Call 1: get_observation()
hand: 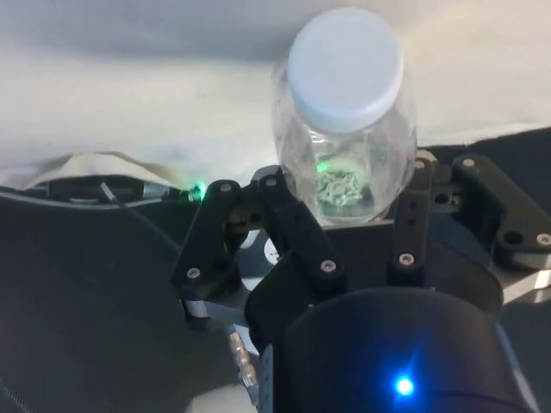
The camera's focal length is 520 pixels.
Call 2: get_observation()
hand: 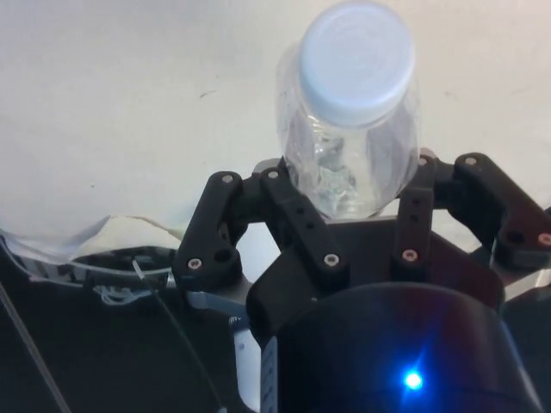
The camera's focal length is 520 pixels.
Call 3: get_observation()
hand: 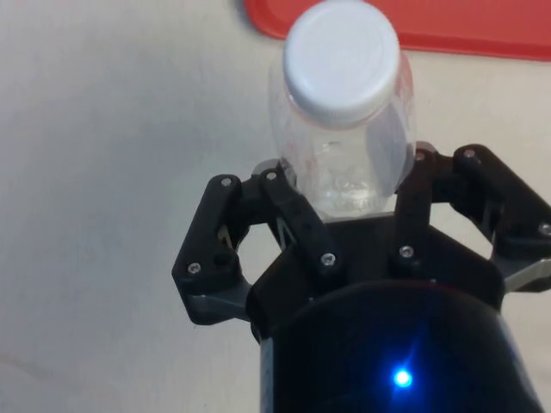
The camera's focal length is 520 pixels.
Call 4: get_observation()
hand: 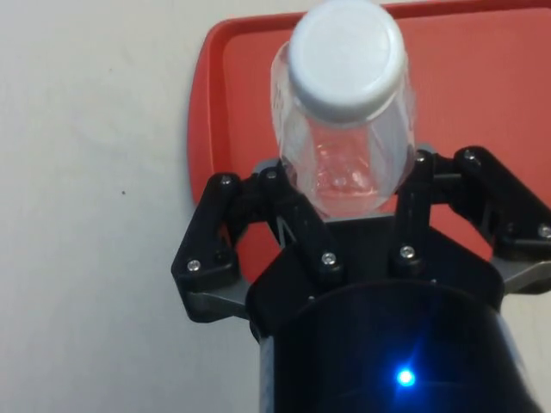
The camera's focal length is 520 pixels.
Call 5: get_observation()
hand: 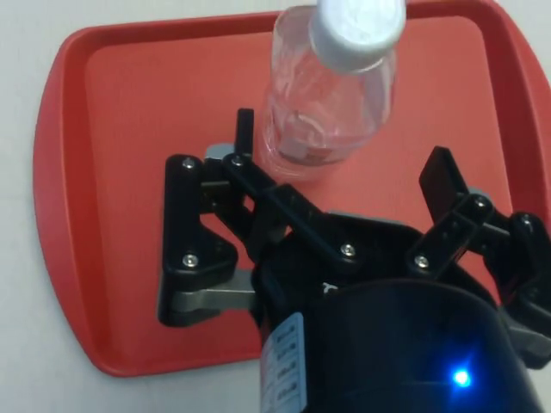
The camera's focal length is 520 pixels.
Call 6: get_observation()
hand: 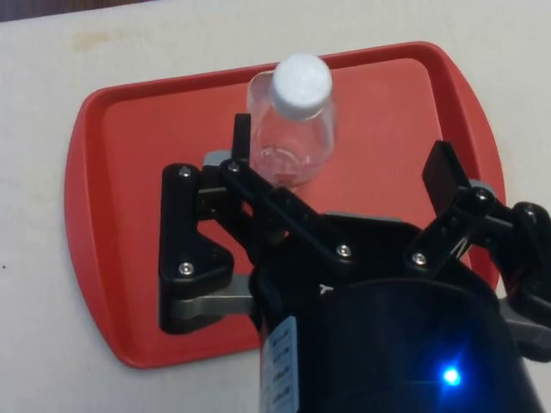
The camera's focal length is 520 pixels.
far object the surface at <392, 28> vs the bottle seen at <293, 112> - the surface at <392, 28>
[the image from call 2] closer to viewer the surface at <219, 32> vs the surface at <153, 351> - the surface at <219, 32>
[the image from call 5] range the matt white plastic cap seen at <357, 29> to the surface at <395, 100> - 0.24 m
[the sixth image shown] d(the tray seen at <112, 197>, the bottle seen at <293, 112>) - 0.27 m
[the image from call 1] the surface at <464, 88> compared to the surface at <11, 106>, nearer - the surface at <11, 106>
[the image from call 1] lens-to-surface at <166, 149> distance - 0.54 m
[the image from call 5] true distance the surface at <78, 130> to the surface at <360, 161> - 0.22 m
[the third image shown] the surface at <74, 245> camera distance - 0.49 m
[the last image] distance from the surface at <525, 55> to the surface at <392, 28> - 0.14 m
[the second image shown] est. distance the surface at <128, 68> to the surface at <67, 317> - 0.63 m
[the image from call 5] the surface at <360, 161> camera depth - 0.42 m
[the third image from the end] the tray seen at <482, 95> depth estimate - 0.49 m
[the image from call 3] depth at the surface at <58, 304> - 0.52 m
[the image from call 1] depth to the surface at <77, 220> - 0.85 m
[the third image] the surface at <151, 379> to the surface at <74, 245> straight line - 0.19 m
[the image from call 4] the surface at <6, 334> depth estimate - 0.51 m
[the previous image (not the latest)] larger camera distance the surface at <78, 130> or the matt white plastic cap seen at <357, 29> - the surface at <78, 130>
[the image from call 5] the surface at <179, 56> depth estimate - 0.41 m
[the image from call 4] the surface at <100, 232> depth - 0.50 m
